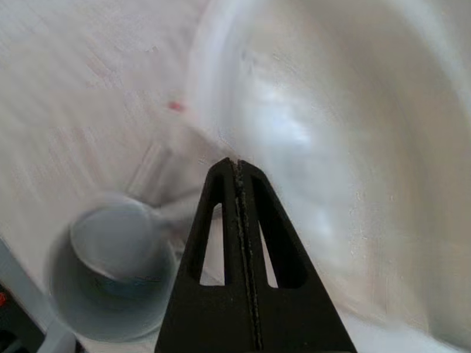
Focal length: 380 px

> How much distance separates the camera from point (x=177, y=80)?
Maybe 375 millimetres.
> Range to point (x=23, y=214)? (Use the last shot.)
Looks like 324 millimetres.
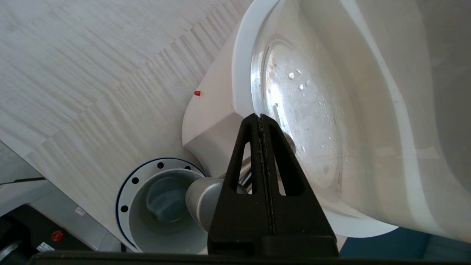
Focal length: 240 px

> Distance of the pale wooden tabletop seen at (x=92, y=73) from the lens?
Depth: 314 millimetres.
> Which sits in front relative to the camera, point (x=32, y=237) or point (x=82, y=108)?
Pretty sure it's point (x=82, y=108).
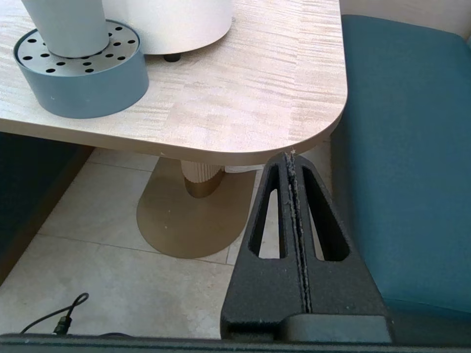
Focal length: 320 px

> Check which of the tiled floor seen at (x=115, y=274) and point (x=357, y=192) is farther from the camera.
The tiled floor seen at (x=115, y=274), I'd say.
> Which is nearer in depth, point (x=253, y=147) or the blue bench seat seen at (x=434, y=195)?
Point (x=253, y=147) is nearer the lens.
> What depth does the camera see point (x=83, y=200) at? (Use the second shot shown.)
I'd estimate 294 millimetres.
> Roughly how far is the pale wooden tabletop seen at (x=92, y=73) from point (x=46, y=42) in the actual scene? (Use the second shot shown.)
Straight line: 63 millimetres.
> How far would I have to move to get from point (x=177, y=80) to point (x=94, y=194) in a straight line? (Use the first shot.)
roughly 139 millimetres
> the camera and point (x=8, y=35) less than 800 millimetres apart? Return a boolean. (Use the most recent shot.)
True
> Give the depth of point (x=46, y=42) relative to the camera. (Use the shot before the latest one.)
Around 301 millimetres.
